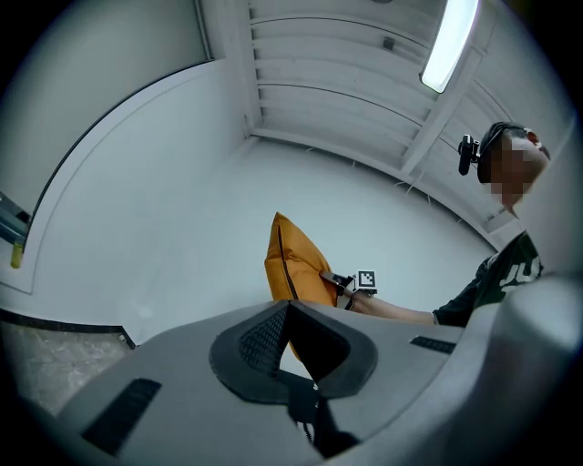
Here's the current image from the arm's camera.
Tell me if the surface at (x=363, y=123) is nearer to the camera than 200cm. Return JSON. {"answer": true}
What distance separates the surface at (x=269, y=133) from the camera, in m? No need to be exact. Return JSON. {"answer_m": 1.43}
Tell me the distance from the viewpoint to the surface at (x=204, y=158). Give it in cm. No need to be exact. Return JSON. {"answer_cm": 112}
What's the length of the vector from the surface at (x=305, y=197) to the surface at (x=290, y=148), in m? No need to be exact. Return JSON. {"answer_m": 0.77}
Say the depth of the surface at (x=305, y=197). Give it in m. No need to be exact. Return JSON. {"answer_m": 1.23}
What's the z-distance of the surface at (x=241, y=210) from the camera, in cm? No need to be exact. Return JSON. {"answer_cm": 115}
